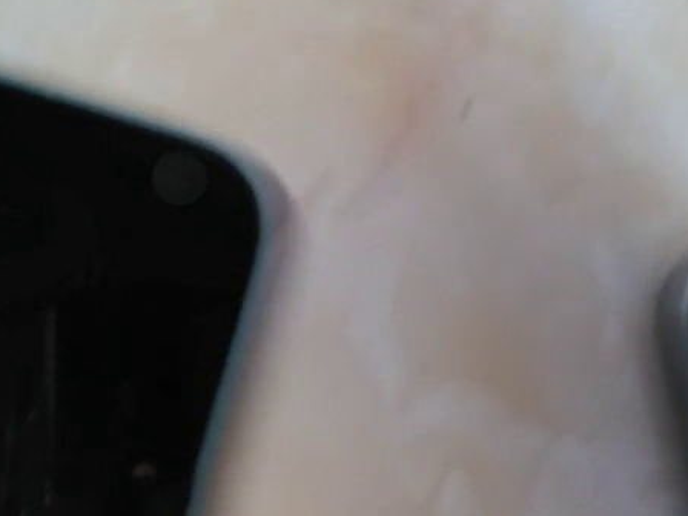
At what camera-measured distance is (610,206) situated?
128 millimetres

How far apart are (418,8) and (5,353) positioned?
0.263ft

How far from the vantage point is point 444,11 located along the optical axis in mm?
122

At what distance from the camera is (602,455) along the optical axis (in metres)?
0.12

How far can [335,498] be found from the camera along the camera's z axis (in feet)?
0.36

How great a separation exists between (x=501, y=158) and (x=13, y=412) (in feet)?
0.27

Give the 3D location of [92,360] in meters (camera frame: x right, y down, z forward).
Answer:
(-0.033, 0.014, 0.101)

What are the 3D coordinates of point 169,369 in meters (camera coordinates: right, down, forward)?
(-0.024, 0.015, 0.104)

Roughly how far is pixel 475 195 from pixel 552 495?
4.9 centimetres

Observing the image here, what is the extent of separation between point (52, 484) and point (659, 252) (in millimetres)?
104

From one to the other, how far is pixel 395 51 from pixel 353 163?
19mm

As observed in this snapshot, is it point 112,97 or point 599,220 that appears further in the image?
point 599,220

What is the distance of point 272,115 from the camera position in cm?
11.2

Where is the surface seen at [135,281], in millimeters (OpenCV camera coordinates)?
(-28, 3, 104)

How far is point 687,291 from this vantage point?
0.416 ft

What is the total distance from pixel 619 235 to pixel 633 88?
0.088 ft

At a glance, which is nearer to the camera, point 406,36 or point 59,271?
point 59,271

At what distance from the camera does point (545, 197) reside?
12.5 centimetres

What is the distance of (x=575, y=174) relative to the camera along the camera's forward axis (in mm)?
127

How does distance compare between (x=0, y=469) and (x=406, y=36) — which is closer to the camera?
(x=0, y=469)

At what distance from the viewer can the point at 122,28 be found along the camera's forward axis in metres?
0.11
